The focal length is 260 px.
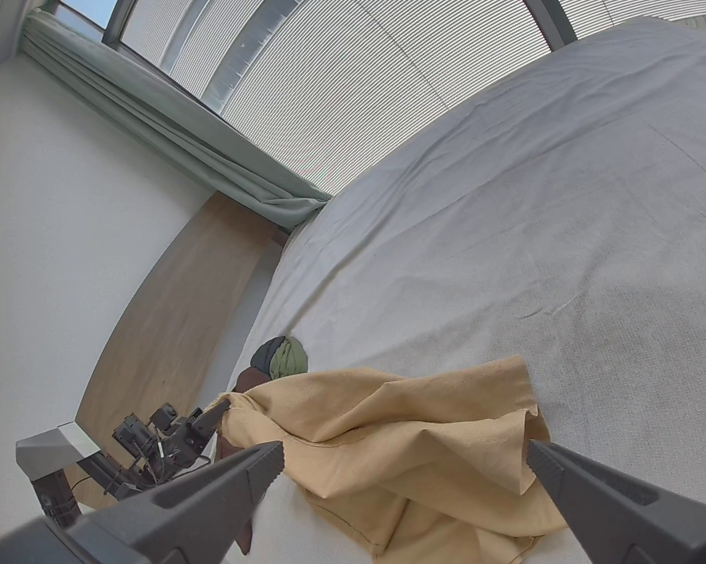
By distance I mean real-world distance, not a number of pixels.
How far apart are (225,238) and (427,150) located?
1015 mm

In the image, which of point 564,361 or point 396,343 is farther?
point 396,343

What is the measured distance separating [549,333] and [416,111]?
1.152m

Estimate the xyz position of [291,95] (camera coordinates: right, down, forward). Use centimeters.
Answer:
(-29.9, -82.0, 105.1)

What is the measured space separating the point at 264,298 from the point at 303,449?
0.979 m

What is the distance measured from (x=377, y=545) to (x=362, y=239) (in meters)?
0.631

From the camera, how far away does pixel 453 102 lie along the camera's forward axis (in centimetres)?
97.7

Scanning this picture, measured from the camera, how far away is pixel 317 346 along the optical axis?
0.577m

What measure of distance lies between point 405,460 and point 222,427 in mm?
323

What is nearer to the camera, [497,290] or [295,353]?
[497,290]

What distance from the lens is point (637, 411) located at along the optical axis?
0.113m

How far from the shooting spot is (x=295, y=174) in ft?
4.179

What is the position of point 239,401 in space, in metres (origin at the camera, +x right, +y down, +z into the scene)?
(-0.175, 0.173, 0.363)

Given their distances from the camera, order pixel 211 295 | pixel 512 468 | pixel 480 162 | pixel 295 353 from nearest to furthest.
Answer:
pixel 512 468 < pixel 480 162 < pixel 295 353 < pixel 211 295

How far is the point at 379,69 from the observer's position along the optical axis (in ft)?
3.072

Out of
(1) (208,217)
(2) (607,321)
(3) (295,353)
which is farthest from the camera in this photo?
(1) (208,217)

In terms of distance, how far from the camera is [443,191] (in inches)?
21.26

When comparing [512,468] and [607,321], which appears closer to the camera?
[512,468]

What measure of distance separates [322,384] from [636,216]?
1.394 feet

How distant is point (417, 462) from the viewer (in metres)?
0.162

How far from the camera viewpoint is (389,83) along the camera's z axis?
0.967 meters

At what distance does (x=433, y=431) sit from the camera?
14.6 centimetres

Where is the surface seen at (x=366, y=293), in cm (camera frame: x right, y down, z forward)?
(2.8, 2.3, 53.6)
